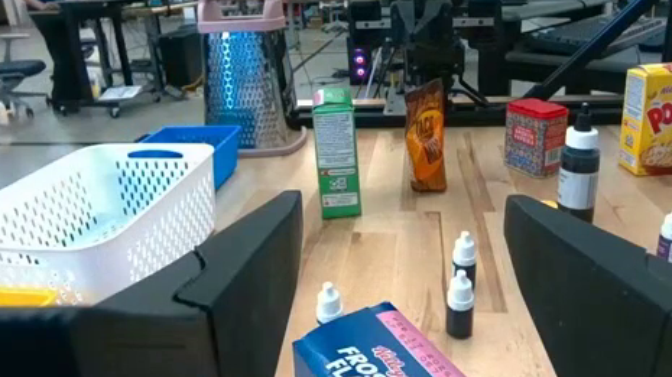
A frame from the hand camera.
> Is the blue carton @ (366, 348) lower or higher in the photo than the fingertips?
Lower.
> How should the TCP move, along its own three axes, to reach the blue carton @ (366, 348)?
Left: 0.009 metres, then down: 0.070 metres, then forward: 0.029 metres.
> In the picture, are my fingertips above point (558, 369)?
Yes.
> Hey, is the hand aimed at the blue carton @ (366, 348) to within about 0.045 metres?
No.
